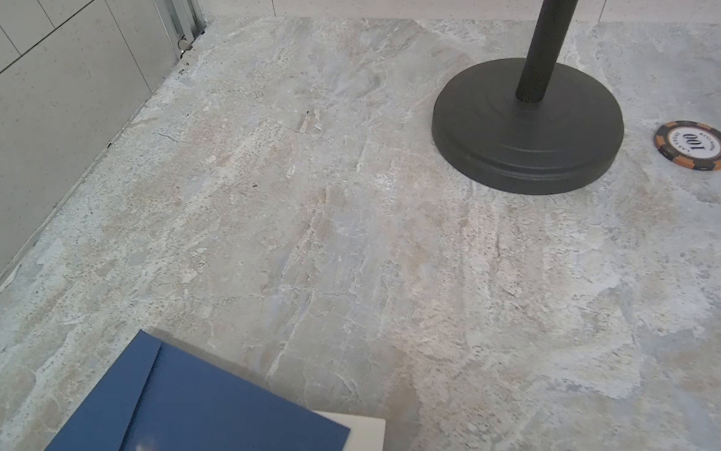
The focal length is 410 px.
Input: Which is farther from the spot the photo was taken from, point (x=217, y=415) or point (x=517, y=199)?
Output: point (x=517, y=199)
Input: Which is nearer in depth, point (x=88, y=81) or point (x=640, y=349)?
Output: point (x=640, y=349)
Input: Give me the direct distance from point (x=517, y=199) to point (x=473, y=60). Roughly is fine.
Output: 14 cm
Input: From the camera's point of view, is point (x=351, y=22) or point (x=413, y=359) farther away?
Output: point (x=351, y=22)
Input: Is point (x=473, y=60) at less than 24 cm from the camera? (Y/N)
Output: N
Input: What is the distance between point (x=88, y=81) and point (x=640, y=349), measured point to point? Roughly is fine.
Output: 39 cm
